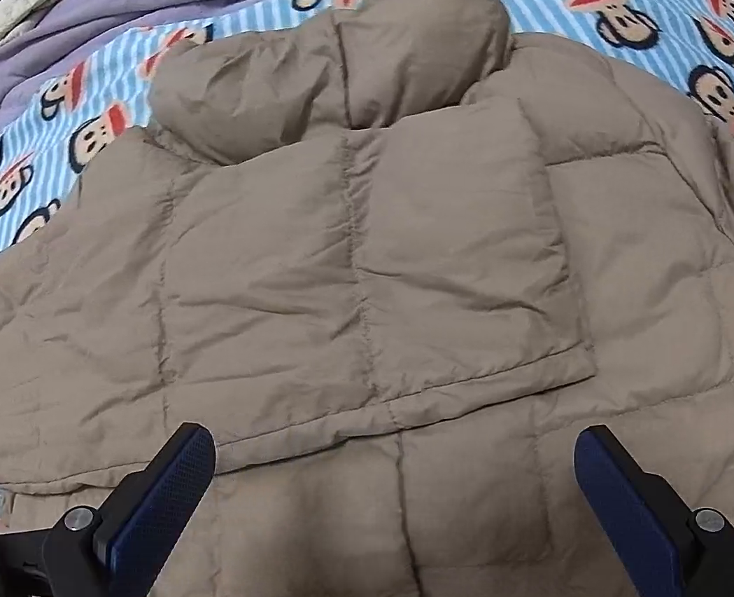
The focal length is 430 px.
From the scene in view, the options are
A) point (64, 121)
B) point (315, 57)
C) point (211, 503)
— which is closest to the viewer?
point (211, 503)

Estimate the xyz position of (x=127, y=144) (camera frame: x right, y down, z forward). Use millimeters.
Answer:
(-158, -100, 237)

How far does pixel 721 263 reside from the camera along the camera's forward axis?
0.502 ft

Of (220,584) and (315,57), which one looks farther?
(315,57)

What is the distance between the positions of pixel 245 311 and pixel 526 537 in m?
0.149

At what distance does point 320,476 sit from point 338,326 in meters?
0.062

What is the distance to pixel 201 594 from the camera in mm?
148

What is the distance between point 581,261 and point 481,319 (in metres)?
0.054

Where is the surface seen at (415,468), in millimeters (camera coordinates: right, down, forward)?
(18, 66, 156)

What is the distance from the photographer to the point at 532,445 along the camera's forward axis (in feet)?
0.497

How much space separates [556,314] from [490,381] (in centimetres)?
3.9

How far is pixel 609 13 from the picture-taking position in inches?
9.83

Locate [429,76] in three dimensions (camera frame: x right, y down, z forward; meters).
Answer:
(0.031, -0.115, 0.200)

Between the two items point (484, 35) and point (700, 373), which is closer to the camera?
point (700, 373)

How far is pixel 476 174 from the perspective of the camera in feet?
0.575

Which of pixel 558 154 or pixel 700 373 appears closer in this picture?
pixel 700 373

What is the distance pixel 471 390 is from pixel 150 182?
20.1cm

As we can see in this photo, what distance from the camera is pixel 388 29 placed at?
19.7cm

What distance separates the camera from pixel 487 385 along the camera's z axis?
0.161 m

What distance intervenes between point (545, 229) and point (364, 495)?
0.131 meters

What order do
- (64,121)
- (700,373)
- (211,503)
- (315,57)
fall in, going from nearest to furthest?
(700,373) < (211,503) < (315,57) < (64,121)

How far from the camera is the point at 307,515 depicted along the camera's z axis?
156 millimetres

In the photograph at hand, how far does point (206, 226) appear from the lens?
200 mm
